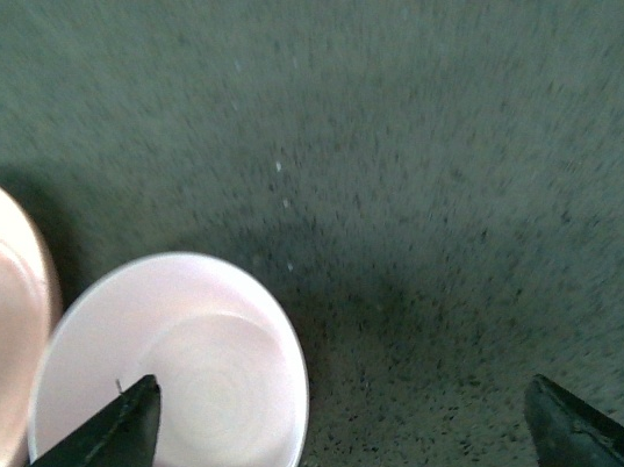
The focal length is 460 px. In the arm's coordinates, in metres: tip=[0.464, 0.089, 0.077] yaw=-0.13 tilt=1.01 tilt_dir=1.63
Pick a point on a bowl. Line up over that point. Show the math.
Bowl: at (184, 318)
Where the gripper would land: (391, 447)
Gap right in the picture: about -0.090 m
Gap up in the picture: about 0.056 m
Picture right, in the arm's axes = (cos(yaw), sin(yaw)) = (cos(-0.13), sin(-0.13)) = (0.992, -0.130)
Picture up, in the arm's axes = (-sin(yaw), cos(yaw)) = (0.130, 0.992)
Move = gap right * picture right + gap up * picture up = -0.090 * (0.992, -0.130) + 0.056 * (0.130, 0.992) = (-0.082, 0.067) m
Target = tip + move = (0.464, 0.089) + (-0.082, 0.067) = (0.382, 0.156) m
Length of the move = sqrt((-0.082)^2 + 0.067^2) = 0.106 m
Lined up already (within 0.02 m)? 0.106 >= 0.02, so no
